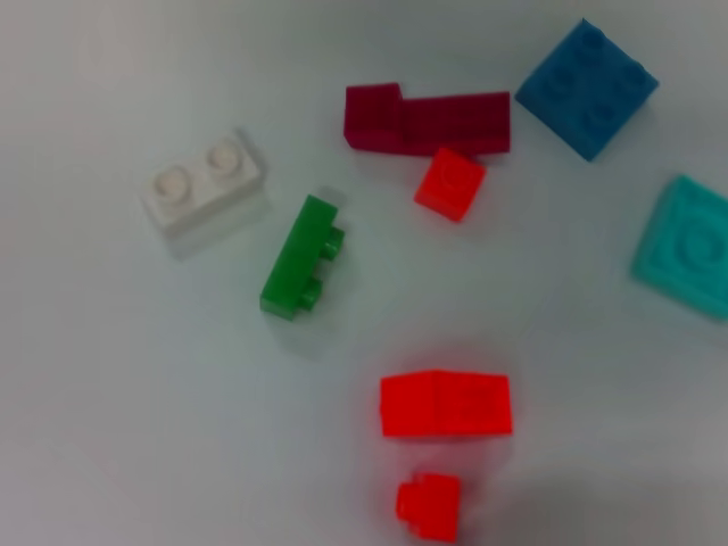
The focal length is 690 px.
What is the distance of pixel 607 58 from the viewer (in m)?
0.213

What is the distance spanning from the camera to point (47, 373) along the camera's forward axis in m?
0.182

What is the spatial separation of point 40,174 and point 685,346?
19.2 centimetres

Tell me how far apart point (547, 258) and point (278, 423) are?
0.304ft

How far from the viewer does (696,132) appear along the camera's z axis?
0.223 metres

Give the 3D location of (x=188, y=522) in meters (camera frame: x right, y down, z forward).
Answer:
(-0.046, 0.062, 0.176)

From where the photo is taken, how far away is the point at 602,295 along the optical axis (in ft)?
0.678

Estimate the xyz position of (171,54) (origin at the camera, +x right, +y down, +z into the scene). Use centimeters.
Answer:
(-6.0, -6.7, 20.9)

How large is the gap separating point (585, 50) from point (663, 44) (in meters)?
0.036

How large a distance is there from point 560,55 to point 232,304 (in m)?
0.123

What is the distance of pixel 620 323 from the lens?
205mm

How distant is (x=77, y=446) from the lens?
178 mm

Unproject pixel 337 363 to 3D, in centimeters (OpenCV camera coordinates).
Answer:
(-0.9, 2.4, 19.2)

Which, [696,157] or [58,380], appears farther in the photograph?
[696,157]

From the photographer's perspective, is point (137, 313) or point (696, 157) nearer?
point (137, 313)

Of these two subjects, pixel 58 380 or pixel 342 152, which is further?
pixel 342 152

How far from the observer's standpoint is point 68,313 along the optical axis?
0.613ft

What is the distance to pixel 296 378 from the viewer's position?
0.190 metres

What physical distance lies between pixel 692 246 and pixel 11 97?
0.660 feet

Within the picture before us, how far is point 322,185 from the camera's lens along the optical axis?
0.205m

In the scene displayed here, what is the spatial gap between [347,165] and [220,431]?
85 mm
